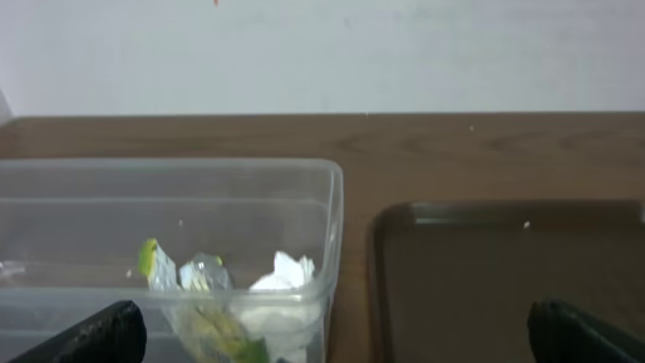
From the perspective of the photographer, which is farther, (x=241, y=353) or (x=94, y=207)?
(x=94, y=207)

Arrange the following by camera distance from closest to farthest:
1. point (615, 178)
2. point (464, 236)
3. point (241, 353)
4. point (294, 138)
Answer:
point (241, 353) < point (464, 236) < point (615, 178) < point (294, 138)

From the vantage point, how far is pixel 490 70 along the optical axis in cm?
56.4

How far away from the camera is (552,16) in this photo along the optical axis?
20.45 inches

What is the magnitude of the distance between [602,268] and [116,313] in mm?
364

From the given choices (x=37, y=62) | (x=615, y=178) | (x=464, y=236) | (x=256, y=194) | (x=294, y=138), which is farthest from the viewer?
(x=37, y=62)

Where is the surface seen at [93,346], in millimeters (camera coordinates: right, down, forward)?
(-43, 31, 78)

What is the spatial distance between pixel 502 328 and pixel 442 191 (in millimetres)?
176

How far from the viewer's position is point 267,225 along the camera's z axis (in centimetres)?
32.3

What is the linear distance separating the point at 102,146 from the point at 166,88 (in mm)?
128

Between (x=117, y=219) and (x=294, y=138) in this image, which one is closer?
(x=117, y=219)

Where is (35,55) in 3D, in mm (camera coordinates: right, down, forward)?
(-422, -185, 611)

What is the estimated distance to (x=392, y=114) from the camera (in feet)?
1.984

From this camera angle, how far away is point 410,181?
45.0 centimetres

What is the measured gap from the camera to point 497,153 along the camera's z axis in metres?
0.494

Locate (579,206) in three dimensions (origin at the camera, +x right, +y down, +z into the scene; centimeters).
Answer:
(25.0, 2.4, 38.4)

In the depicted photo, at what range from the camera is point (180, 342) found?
0.715ft

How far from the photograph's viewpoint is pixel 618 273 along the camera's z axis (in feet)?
1.040

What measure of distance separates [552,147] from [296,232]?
1.218 feet

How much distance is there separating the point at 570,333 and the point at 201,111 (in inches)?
24.35

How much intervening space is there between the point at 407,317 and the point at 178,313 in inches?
6.51

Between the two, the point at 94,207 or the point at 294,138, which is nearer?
the point at 94,207

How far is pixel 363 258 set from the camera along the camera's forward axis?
0.348 metres
